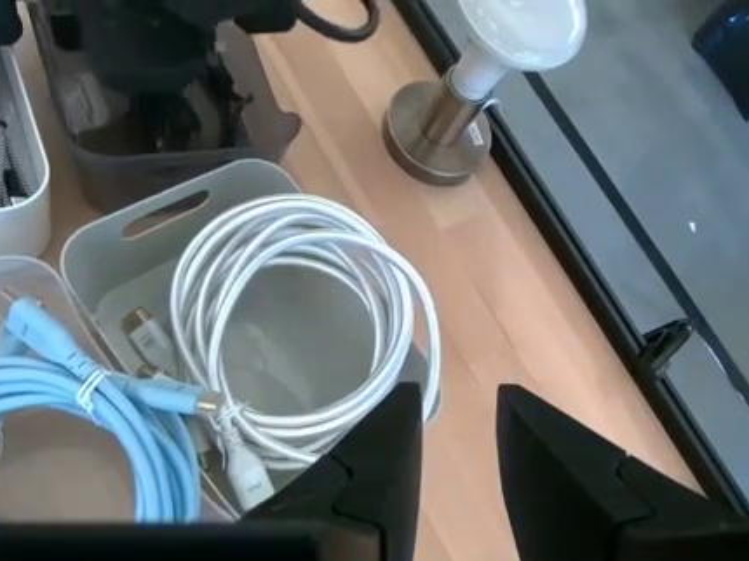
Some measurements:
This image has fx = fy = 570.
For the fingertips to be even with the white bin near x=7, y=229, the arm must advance 192mm.
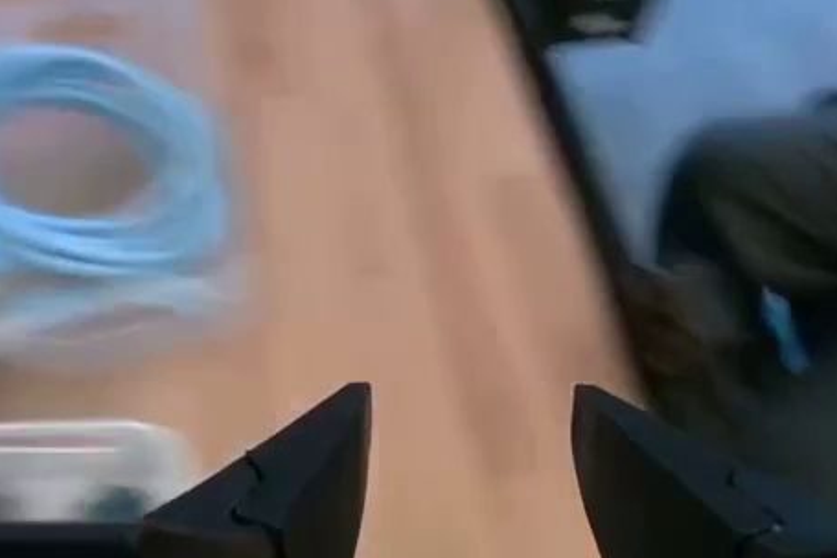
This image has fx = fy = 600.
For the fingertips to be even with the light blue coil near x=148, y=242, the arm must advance 184mm.
